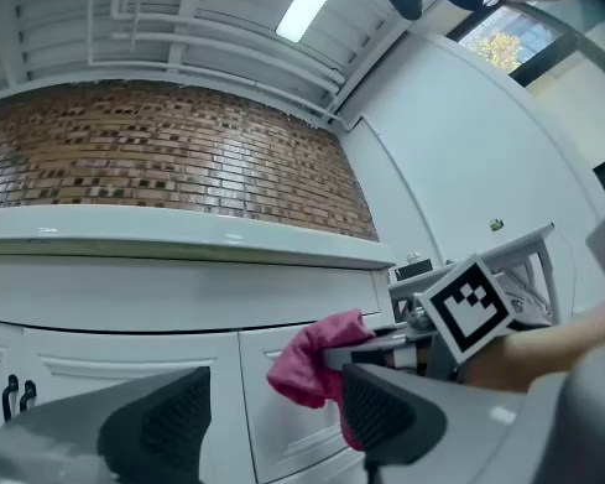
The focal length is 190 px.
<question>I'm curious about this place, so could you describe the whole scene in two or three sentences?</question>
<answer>This is an indoor space with white cabinets and a pale ledge in front of a brick wall, under a white ceiling with exposed pipes and a bright light. Dark gripper fingers fill the lower foreground, and a pink cloth is held near a black-and-white square marker. On the right are a plain white wall, a table and a window high up.</answer>
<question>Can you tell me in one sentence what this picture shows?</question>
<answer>A gripper's-eye view looks up at white cabinets below a brick wall, with a pink cloth held up by another gripper in front of them.</answer>
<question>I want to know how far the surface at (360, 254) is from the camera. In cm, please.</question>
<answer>34.6</answer>
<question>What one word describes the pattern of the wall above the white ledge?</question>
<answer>Brick</answer>
